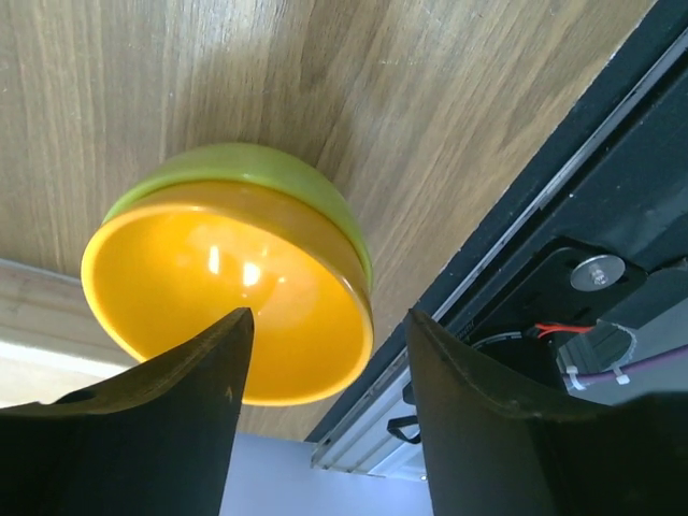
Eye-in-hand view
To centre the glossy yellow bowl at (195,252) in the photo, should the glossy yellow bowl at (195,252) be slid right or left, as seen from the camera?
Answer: right
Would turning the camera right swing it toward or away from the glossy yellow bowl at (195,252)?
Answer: away from
